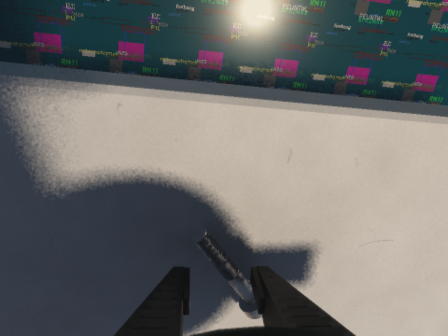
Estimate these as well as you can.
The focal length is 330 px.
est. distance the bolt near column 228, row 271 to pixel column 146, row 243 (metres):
0.030
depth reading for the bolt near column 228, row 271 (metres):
0.114
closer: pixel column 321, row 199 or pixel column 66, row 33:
pixel column 321, row 199
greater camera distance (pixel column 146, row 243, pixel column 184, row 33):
pixel column 184, row 33
